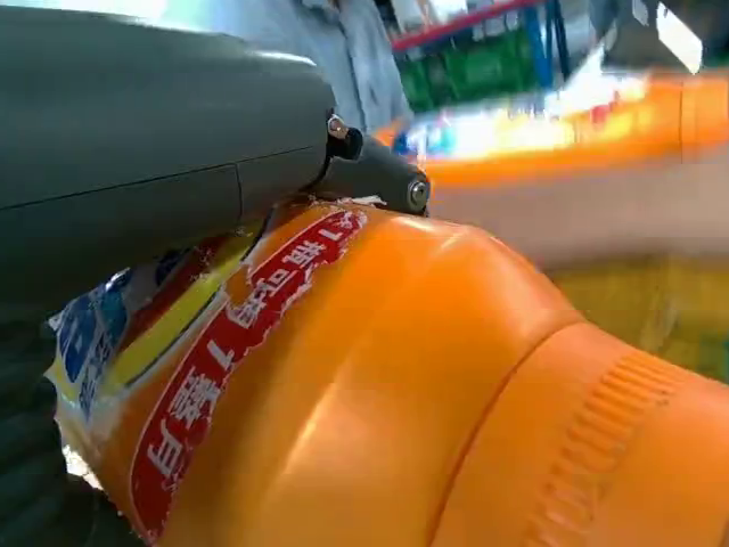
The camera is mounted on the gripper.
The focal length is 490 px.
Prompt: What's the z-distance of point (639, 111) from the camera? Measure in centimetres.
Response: 24.8 centimetres

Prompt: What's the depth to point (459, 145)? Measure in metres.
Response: 0.313 metres

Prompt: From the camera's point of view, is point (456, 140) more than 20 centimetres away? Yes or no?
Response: Yes

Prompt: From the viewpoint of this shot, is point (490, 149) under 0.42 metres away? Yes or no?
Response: Yes

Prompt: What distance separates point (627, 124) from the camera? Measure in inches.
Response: 9.8 inches

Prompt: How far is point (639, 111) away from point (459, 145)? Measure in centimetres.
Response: 10.5 centimetres

